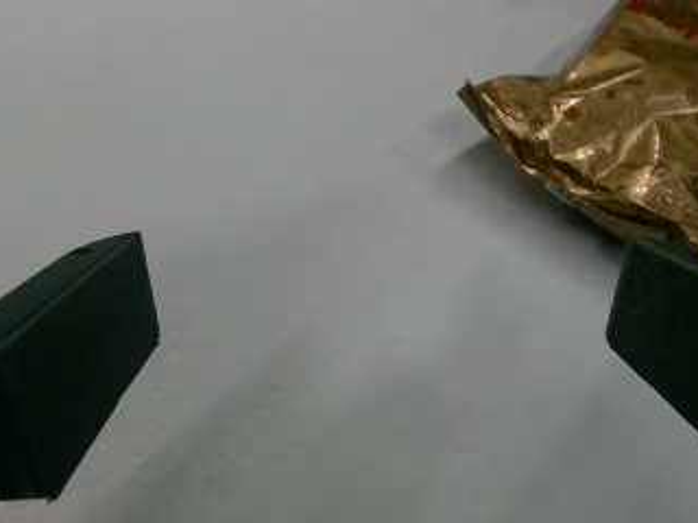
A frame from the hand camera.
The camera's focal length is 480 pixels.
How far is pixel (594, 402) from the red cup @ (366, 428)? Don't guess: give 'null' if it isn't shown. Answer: null
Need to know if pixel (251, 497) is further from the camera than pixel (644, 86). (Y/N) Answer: N
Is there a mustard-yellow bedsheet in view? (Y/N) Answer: N
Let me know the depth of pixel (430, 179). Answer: That's 174 millimetres.
